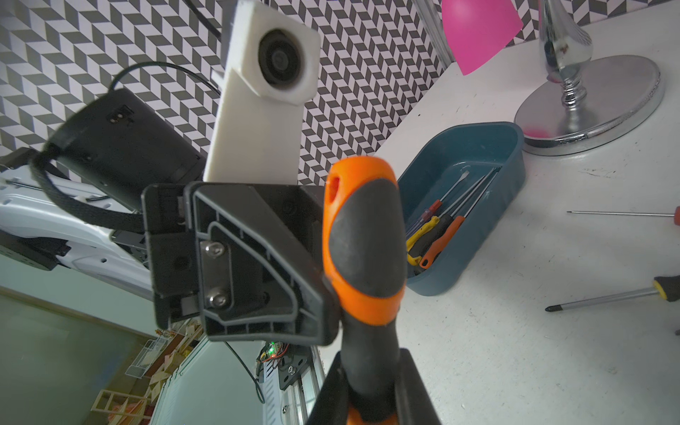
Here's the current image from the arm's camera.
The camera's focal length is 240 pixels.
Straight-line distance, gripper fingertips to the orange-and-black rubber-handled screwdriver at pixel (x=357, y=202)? 6.6 cm
